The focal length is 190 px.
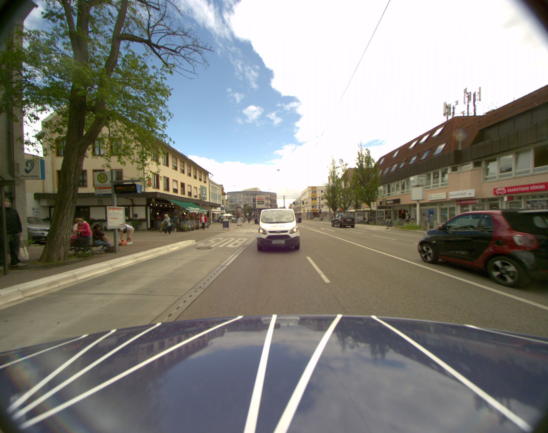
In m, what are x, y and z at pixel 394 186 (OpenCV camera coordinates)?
(20.79, -5.61, 33.41)

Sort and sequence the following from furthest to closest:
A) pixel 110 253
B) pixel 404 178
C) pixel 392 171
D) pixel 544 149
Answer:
pixel 392 171 → pixel 404 178 → pixel 544 149 → pixel 110 253

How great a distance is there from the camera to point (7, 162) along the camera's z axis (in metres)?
7.47

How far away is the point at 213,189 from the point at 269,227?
42.0m

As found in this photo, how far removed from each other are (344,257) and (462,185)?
76.6ft

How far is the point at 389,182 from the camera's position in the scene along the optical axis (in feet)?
111

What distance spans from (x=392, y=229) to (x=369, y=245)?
14.5m

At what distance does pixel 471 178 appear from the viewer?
2028 cm

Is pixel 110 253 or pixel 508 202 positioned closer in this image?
pixel 110 253

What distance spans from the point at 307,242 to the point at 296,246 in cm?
272

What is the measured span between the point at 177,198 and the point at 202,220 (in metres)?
3.91

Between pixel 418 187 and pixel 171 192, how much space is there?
27312 millimetres

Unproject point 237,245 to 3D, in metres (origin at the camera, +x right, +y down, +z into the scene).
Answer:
(-2.21, 1.58, 11.29)

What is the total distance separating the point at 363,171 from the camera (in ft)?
99.9

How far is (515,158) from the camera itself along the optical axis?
56.4 ft

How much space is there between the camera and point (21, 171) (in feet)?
25.3

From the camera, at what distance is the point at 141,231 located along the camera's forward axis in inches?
735

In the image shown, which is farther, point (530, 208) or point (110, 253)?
point (530, 208)

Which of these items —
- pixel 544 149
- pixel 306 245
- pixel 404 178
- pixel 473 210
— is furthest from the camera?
pixel 404 178

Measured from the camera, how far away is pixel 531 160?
16.1 m

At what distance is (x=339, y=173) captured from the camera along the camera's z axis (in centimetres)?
5070

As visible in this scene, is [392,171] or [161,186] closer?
[161,186]

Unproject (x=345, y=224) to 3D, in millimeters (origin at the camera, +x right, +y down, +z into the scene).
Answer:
(8088, 622, 22157)
